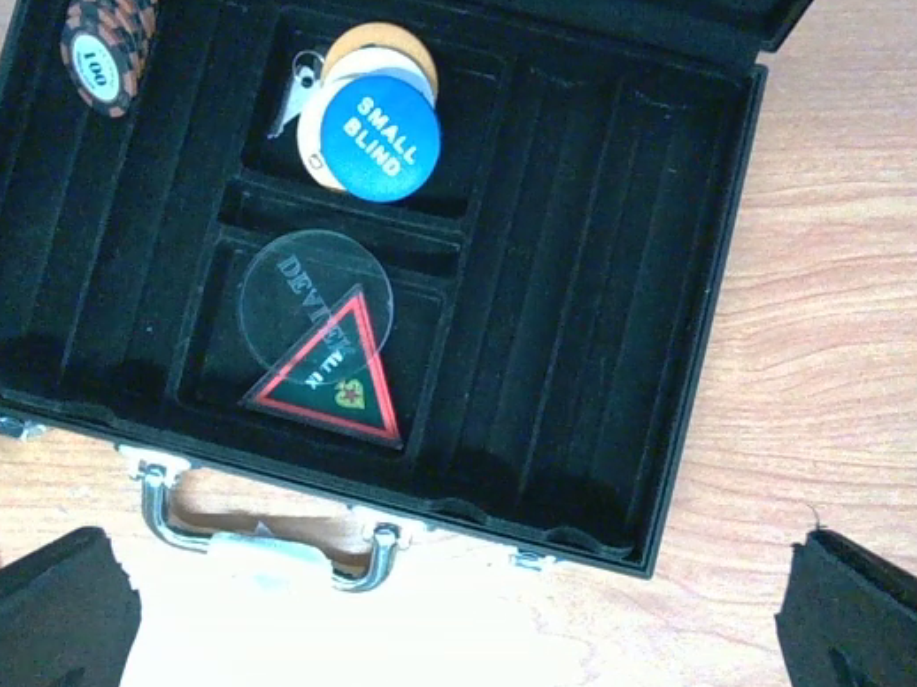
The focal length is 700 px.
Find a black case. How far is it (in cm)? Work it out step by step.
Position in the image: (595, 29)
Opposite edges: (8, 39), (730, 229)
Apparent size = sqrt((730 - 8)^2 + (229 - 39)^2) = 747 px
True size: about 29.3 cm
Distance from the camera = focal length * true size / apparent size = 700 * 29.3 / 747 = 27.5 cm
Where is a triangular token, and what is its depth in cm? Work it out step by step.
Position in the image: (305, 390)
Opposite edges: (241, 402), (381, 366)
Apparent size = sqrt((381 - 241)^2 + (402 - 366)^2) = 145 px
True size: about 5.9 cm
Distance from the camera = focal length * true size / apparent size = 700 * 5.9 / 145 = 28.5 cm
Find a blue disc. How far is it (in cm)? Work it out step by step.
Position in the image: (379, 138)
Opposite edges: (336, 95), (424, 182)
Apparent size = sqrt((424 - 336)^2 + (182 - 95)^2) = 124 px
True size: about 4.8 cm
Distance from the camera = focal length * true size / apparent size = 700 * 4.8 / 124 = 27.1 cm
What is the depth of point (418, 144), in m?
0.272
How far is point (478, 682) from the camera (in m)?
0.290
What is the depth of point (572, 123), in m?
0.291
